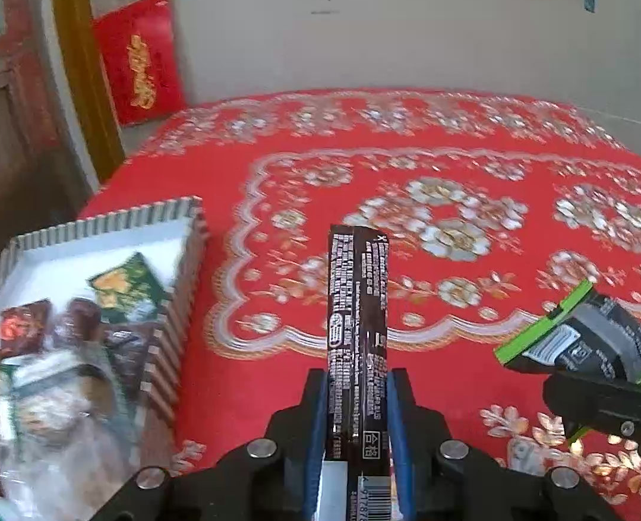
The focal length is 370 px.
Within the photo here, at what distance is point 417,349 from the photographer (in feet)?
0.669

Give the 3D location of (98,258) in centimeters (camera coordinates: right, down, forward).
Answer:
(-20.3, -0.6, 29.0)

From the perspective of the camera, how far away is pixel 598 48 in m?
0.532

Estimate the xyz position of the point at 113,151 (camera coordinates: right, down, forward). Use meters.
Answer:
(-0.452, -0.243, 0.679)

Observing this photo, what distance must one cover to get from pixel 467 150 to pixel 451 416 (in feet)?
1.139

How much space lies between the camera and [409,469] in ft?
0.229

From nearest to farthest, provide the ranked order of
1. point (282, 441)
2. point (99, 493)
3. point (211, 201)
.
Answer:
point (282, 441) < point (99, 493) < point (211, 201)

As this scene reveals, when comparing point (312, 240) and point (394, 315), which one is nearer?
point (394, 315)

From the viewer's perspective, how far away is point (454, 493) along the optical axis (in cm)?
6.2

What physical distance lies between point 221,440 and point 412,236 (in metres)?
0.205

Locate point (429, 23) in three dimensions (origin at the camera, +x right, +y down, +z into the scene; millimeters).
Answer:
(191, -453, 562)

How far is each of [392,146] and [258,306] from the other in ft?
0.916

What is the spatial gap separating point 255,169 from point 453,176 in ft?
0.707

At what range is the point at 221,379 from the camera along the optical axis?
0.198 m

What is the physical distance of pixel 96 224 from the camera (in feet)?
0.925

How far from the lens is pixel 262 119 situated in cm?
52.9

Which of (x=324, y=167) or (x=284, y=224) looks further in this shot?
(x=324, y=167)

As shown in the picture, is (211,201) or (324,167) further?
(324,167)

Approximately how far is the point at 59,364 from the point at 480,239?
302 mm

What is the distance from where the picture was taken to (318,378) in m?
0.108

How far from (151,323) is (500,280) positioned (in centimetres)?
23.6

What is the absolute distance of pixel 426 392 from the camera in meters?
0.182

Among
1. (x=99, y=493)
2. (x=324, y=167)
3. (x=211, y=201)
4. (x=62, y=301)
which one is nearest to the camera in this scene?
(x=99, y=493)
